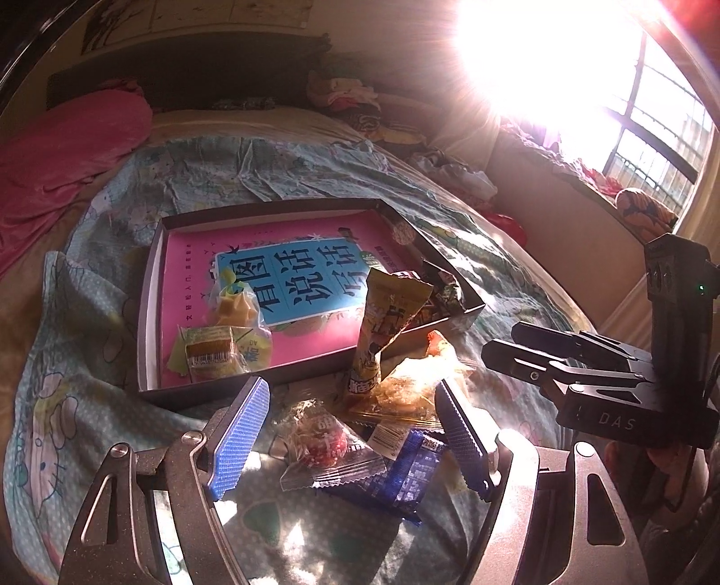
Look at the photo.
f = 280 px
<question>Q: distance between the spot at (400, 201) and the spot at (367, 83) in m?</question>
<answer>roughly 1.466 meters</answer>
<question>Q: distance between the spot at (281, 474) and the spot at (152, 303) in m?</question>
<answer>roughly 0.178 meters</answer>
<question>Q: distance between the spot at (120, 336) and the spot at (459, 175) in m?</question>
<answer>roughly 1.532 meters</answer>
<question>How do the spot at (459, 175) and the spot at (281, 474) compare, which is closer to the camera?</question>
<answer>the spot at (281, 474)</answer>
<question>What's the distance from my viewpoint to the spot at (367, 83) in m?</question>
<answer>roughly 1.324 meters</answer>
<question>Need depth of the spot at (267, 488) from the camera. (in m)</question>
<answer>roughly 0.138 meters</answer>
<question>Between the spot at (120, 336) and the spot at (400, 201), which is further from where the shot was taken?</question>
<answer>the spot at (400, 201)</answer>
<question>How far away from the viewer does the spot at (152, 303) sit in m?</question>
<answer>roughly 0.199 meters</answer>
